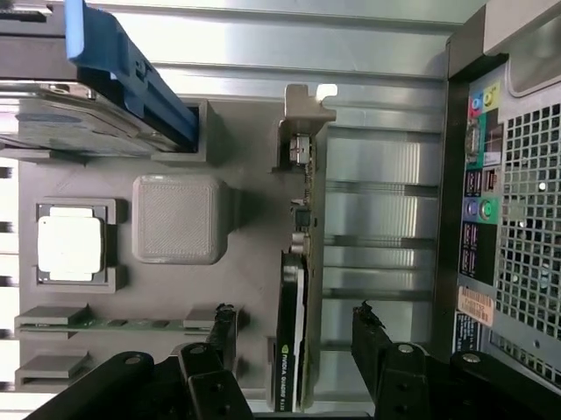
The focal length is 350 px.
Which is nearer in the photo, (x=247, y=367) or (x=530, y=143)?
(x=530, y=143)

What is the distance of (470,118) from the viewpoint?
0.233 m

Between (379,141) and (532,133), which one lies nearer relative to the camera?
(532,133)

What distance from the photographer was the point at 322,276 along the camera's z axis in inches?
9.85

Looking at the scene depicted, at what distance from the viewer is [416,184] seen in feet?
0.831

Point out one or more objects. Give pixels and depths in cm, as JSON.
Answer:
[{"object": "gpu", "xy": [293, 288], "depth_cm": 17.4}]

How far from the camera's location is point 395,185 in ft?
0.831

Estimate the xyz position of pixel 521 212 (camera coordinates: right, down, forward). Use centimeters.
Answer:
(12.9, -0.1, 18.2)

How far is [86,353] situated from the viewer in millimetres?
247

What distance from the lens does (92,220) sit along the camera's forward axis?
23.0cm

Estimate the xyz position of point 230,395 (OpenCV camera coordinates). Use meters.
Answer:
(-0.011, 0.042, 0.079)

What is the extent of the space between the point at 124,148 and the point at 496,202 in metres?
0.221

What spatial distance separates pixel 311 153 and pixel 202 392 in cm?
11.8

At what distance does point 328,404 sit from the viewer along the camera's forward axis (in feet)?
0.851

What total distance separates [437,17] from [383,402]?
269mm

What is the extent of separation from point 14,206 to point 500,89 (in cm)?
33.6

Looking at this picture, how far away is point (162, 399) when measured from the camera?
0.087 meters

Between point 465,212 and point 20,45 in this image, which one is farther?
point 465,212
